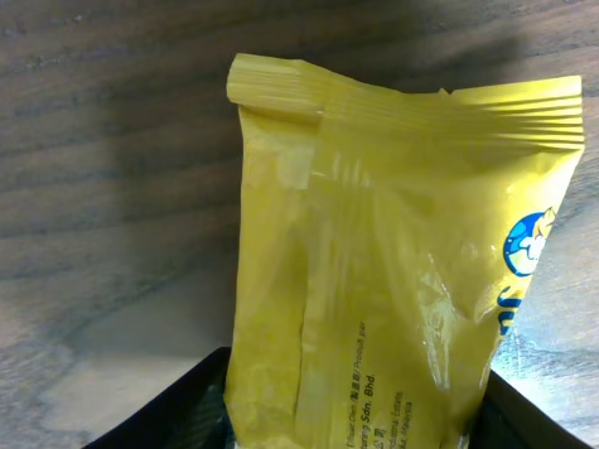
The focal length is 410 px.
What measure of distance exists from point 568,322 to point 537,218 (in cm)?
5.3

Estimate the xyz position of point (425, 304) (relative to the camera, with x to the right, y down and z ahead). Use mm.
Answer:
(22, 14, 69)

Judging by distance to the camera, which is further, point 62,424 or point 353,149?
point 62,424

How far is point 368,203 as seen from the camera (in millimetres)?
70

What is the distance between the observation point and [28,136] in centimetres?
9.0

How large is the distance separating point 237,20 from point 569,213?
0.086m

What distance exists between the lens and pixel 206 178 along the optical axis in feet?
0.301

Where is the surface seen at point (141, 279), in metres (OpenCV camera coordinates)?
(-0.036, 0.013, 0.099)

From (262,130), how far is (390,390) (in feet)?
0.171

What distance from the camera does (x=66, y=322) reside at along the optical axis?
0.338 ft

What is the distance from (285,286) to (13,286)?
68mm

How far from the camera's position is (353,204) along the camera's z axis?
70 mm

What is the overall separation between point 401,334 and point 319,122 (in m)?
0.040

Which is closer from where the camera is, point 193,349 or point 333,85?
point 333,85

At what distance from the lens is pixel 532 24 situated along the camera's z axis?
8.0 centimetres

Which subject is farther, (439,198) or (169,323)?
(169,323)

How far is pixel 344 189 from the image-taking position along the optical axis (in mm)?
70

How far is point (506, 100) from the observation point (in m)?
0.069

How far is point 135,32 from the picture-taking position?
8.3cm

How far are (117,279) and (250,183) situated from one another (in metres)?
0.045

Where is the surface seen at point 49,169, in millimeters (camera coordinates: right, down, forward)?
(-53, -12, 92)
